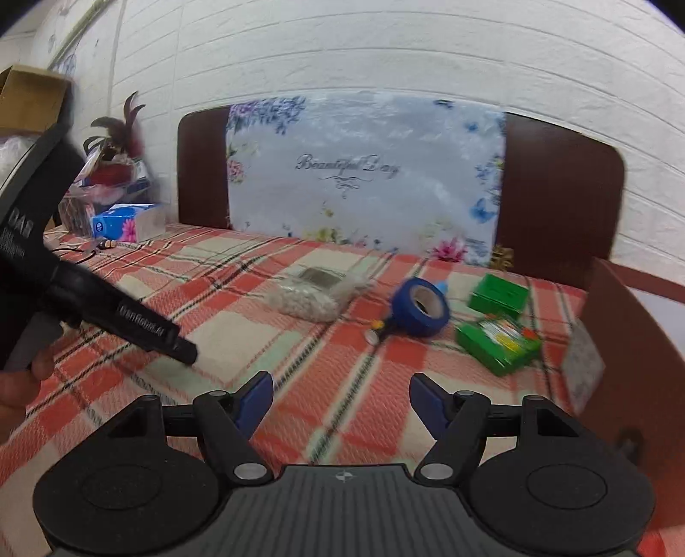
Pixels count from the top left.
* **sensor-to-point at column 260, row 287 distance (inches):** 13
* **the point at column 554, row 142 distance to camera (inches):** 13
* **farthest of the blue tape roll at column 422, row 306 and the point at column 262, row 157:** point at column 262, row 157
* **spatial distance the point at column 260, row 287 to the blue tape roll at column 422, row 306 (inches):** 7
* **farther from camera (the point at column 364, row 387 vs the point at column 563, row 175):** point at column 563, row 175
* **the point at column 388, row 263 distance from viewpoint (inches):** 16
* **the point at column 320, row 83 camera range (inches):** 17
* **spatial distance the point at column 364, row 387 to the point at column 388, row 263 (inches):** 9
